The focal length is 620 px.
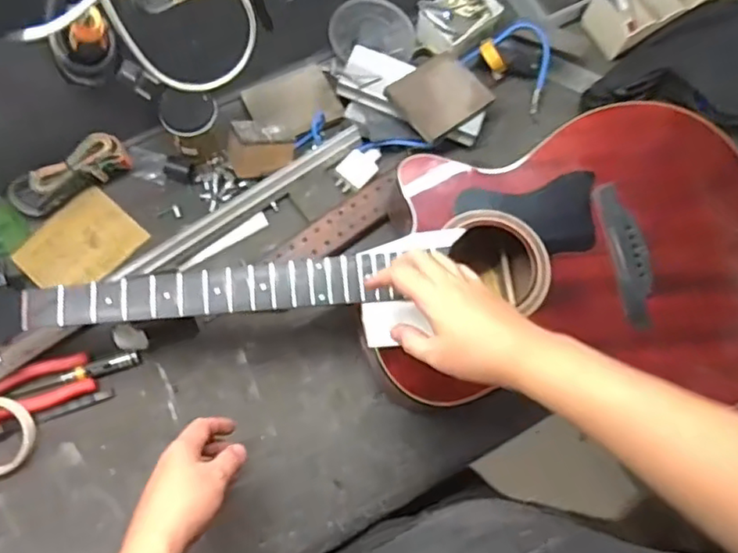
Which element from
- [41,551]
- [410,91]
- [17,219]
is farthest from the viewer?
[410,91]

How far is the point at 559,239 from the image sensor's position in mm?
752

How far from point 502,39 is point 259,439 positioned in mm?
642

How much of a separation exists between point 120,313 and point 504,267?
0.466 metres

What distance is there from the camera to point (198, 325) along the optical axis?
29.40 inches

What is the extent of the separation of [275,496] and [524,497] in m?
0.406

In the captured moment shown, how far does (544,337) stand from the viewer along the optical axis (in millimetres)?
527

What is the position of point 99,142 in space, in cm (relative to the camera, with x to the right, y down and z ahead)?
(-34.2, -17.0, 76.9)

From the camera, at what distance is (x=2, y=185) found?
2.414 feet

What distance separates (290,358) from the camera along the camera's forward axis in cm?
75.8

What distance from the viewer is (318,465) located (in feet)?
2.386

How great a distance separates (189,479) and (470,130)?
0.567 m

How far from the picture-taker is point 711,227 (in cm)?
72.7

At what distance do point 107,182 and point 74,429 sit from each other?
32.2 centimetres

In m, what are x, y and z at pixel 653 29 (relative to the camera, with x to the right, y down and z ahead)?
(0.401, -0.350, 0.904)

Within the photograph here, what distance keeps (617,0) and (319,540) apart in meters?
0.835

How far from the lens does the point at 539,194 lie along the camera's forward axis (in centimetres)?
76.1

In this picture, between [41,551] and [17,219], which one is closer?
[41,551]

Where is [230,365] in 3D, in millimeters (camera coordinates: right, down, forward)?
(-170, 110, 750)

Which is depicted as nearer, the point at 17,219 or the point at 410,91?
the point at 17,219

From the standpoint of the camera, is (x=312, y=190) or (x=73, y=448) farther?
(x=312, y=190)

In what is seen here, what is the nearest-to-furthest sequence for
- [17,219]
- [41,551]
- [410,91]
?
[41,551], [17,219], [410,91]

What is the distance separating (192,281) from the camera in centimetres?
66.9
